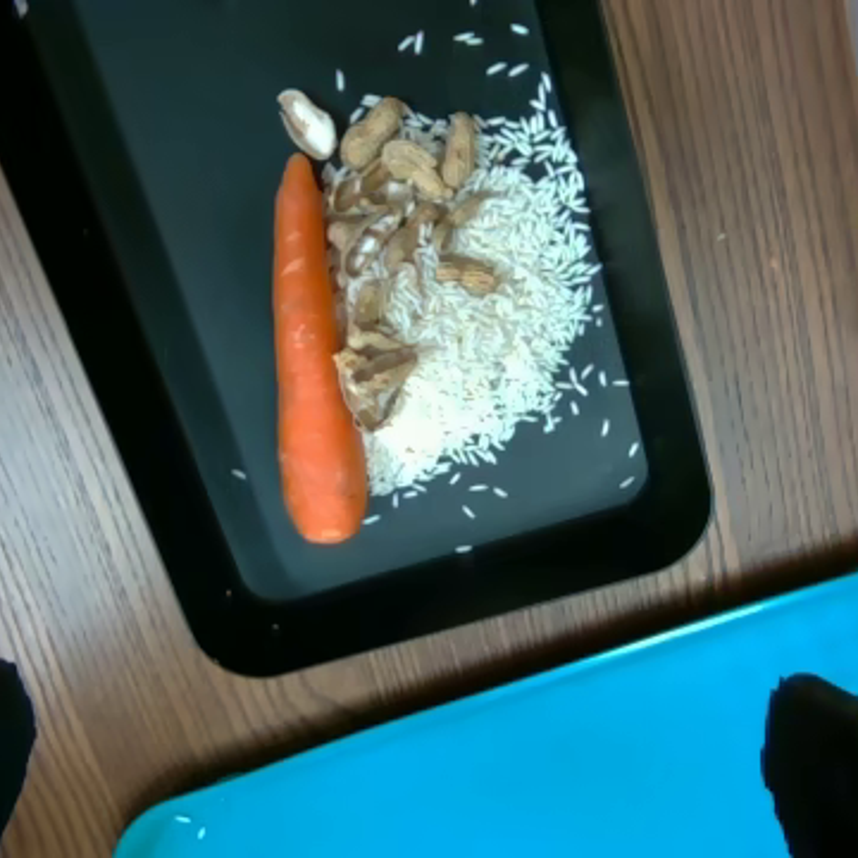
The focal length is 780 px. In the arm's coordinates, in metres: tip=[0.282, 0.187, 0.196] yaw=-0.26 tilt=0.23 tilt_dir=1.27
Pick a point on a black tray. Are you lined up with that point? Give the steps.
Black tray: pixel (141, 75)
Spot straight below the gripper: (395, 414)
Offset right in the picture ≈ -0.088 m
Offset up in the picture ≈ 0.113 m
Picture right, in the arm's axes = (cos(yaw), sin(yaw)) = (cos(-0.26), sin(-0.26)) = (0.966, -0.257)
Picture up, in the arm's axes = (-sin(yaw), cos(yaw)) = (0.257, 0.966)
Move = offset right * picture right + offset up * picture up = -0.088 * (0.966, -0.257) + 0.113 * (0.257, 0.966) = (-0.056, 0.132) m
Target = tip + move = (0.282, 0.187) + (-0.056, 0.132) = (0.226, 0.319) m
Distance to move = sqrt((-0.056)^2 + 0.132^2) = 0.143 m
Lined up (within 0.02 m)? 0.143 >= 0.02, so no
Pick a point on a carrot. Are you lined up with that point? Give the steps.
Carrot: pixel (320, 451)
Spot straight below the gripper: (395, 414)
Offset right in the picture ≈ -0.026 m
Offset up in the picture ≈ -0.013 m
Picture right, in the arm's axes = (cos(yaw), sin(yaw)) = (cos(-0.26), sin(-0.26)) = (0.966, -0.257)
Picture up, in the arm's axes = (-sin(yaw), cos(yaw)) = (0.257, 0.966)
Move = offset right * picture right + offset up * picture up = -0.026 * (0.966, -0.257) + (-0.013) * (0.257, 0.966) = (-0.028, -0.006) m
Target = tip + move = (0.282, 0.187) + (-0.028, -0.006) = (0.254, 0.181) m
Distance to move = sqrt((-0.028)^2 + (-0.006)^2) = 0.029 m
Lined up (within 0.02 m)? 0.029 >= 0.02, so no
